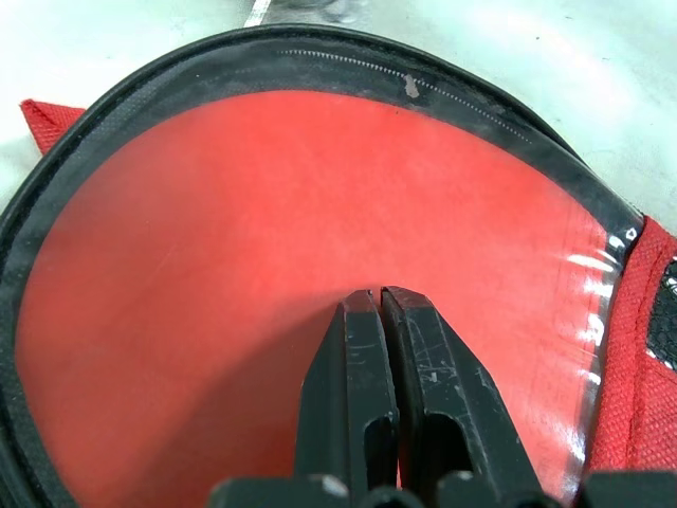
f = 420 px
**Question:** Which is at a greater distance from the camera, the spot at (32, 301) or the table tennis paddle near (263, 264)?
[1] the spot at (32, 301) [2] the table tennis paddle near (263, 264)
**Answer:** 2

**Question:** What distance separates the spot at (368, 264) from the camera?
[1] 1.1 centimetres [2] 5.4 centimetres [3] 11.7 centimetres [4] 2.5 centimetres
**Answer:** 3

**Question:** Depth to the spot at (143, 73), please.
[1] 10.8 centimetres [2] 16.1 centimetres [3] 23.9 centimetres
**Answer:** 1

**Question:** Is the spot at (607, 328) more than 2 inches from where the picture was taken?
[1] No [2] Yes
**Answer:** 2

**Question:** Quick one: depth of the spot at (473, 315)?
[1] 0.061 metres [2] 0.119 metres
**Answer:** 2

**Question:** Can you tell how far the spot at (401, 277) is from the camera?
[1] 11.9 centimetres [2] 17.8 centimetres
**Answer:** 1

